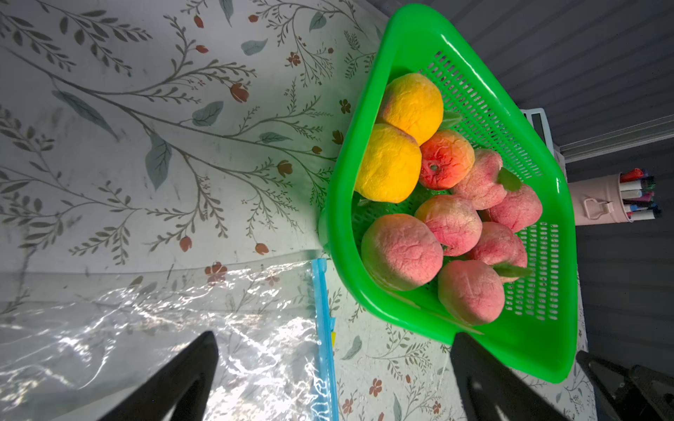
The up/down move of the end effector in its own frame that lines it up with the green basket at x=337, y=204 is 0.026 m up.
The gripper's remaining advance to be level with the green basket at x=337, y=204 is 0.067 m.
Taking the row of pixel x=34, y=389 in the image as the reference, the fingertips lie above it.
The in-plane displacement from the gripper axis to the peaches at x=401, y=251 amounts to 0.055 m right and 0.034 m down.
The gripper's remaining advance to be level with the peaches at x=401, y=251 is 0.105 m.
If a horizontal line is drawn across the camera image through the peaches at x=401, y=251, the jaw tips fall below it.
